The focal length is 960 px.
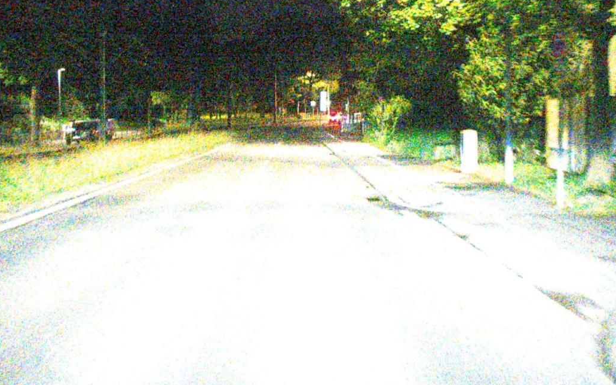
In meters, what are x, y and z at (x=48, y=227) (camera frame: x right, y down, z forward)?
(-3.69, 0.47, 13.81)

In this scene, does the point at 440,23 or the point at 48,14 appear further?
the point at 48,14

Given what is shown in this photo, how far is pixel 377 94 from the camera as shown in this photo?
2098 inches

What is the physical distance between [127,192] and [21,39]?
1408 inches

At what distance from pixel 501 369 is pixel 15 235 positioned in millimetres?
8390

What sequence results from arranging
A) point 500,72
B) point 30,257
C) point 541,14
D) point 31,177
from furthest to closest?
point 500,72, point 541,14, point 31,177, point 30,257

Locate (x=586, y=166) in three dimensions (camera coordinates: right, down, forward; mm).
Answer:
(6654, -588, 22943)

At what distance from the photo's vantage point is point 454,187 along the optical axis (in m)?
20.6

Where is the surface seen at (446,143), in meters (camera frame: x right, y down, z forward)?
(5.14, -1.72, 35.76)

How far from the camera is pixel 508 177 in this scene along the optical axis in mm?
21936

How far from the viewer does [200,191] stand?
816 inches

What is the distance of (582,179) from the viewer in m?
19.1

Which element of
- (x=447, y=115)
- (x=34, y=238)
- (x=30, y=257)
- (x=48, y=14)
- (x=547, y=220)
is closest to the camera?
(x=30, y=257)

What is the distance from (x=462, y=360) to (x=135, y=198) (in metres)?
13.6

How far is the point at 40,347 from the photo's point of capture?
21.7ft

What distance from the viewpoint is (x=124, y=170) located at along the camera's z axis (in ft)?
86.1

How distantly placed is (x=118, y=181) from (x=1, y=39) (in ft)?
112

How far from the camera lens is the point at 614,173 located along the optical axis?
21757 millimetres

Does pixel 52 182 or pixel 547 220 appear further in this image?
pixel 52 182

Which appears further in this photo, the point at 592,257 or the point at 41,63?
the point at 41,63

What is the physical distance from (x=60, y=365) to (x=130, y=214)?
9779mm

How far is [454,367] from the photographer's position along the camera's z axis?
621cm

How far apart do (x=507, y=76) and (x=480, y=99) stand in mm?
1098
